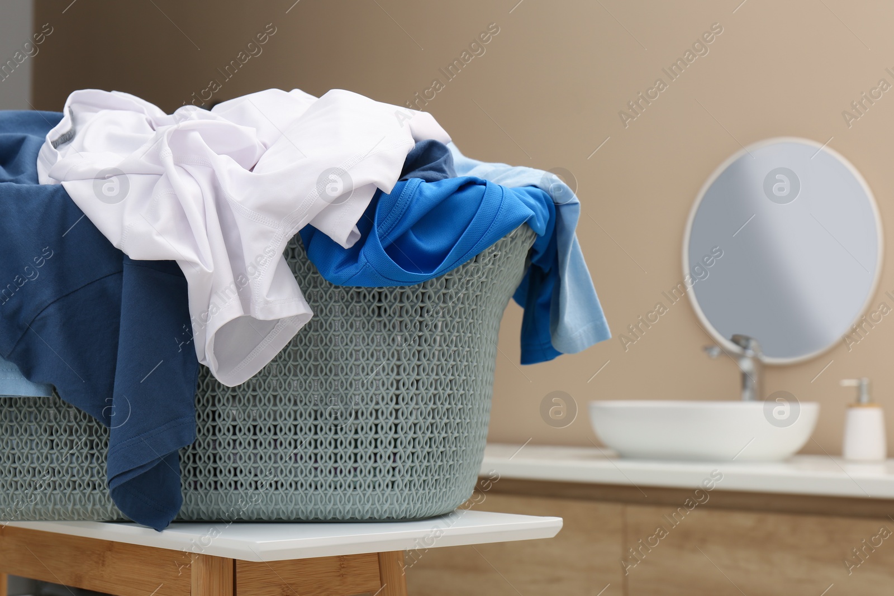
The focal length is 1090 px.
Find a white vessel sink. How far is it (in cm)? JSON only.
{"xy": [703, 428], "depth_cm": 215.0}
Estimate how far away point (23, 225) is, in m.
1.30
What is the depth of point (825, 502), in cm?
197.7
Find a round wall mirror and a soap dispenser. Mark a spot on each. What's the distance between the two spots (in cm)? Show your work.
Round wall mirror: at (782, 248), depth ≈ 252.2 cm
Soap dispenser: at (864, 426), depth ≈ 225.6 cm
Difference in the image plane ≈ 38.9 cm
Depth difference = 252.2 - 225.6 = 26.6 cm
Total distance = sqrt(difference in the image plane^2 + depth difference^2) = sqrt(38.9^2 + 26.6^2) = 47.1 cm
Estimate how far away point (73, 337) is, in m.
1.31
